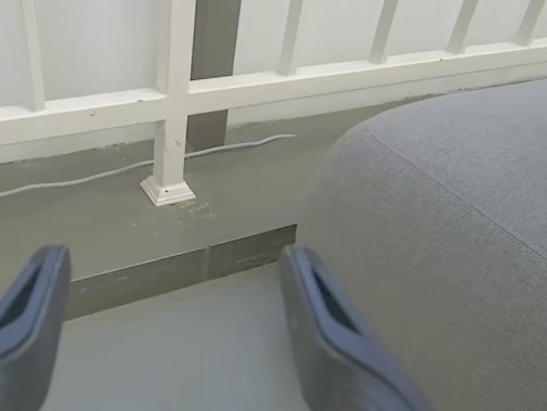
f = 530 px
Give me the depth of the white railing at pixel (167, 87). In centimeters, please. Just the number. 76
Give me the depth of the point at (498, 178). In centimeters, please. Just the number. 54
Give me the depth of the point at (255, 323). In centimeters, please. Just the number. 78
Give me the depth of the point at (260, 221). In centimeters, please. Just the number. 86
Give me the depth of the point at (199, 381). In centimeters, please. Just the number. 68
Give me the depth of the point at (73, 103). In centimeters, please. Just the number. 70
